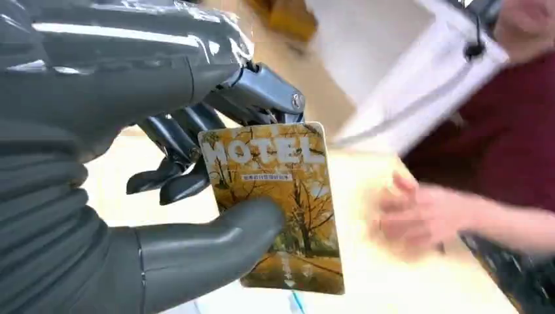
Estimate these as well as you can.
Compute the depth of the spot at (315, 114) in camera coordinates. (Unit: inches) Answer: It's roughly 20.9 inches from the lens.
